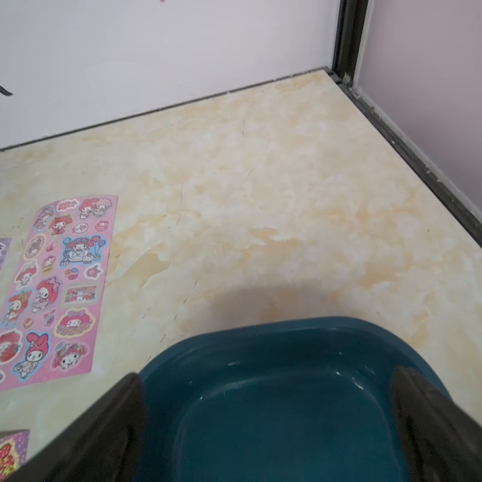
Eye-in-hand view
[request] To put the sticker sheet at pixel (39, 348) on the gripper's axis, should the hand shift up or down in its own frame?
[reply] Go down.
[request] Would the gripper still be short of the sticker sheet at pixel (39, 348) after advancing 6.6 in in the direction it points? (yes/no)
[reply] No.
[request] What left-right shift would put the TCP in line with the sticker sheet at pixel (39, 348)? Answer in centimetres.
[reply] Looks like 18.2 cm left.
